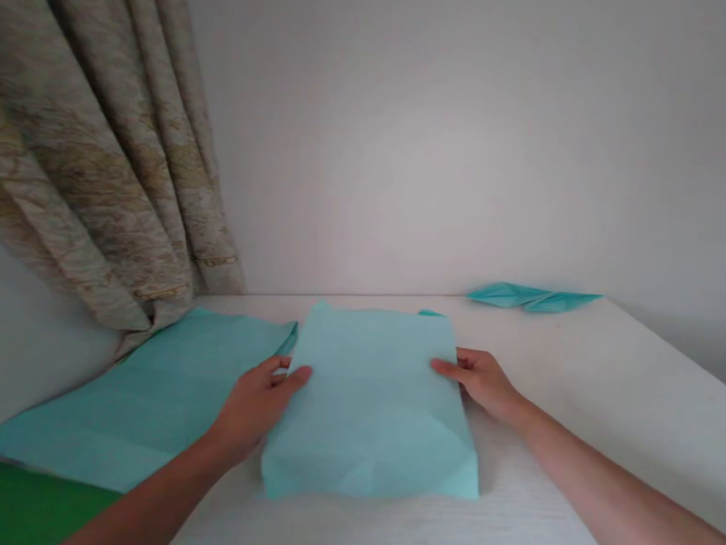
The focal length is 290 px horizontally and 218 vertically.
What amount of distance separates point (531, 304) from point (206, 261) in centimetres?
65.5

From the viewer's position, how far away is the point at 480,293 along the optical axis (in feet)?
2.002

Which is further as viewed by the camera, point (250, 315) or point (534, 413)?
point (250, 315)

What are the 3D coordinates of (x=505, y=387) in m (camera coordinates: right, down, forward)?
(0.170, 0.180, 0.345)

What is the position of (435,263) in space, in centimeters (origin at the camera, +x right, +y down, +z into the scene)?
(15.6, -2.7, 60.5)

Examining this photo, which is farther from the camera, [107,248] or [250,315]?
[250,315]

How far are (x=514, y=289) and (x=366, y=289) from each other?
1.053ft

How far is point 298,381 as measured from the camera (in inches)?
14.13

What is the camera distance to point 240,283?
644mm

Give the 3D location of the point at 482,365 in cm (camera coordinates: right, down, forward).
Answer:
(15.1, 15.2, 36.3)

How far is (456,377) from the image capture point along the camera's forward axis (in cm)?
36.3

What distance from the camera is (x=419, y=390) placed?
359mm

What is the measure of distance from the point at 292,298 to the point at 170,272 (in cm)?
24.7

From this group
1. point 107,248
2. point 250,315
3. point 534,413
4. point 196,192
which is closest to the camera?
point 534,413

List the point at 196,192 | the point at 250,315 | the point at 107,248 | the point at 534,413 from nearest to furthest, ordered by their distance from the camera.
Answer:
the point at 534,413
the point at 107,248
the point at 196,192
the point at 250,315

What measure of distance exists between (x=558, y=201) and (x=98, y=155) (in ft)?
2.452

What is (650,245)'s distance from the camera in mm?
621

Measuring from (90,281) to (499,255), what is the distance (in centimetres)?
65.1

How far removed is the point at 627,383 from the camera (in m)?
0.401

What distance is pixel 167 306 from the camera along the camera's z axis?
1.660 feet

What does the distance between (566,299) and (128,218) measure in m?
0.759

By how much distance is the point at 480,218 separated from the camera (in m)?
0.574
